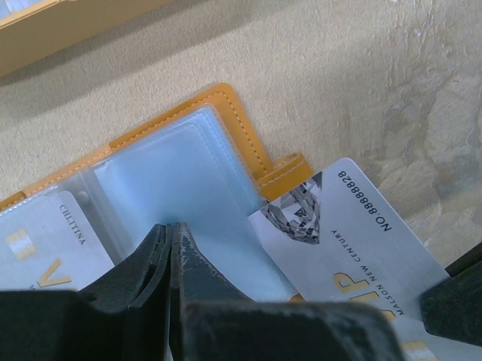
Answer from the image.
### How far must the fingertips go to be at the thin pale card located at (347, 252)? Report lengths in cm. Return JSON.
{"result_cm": 6.9}

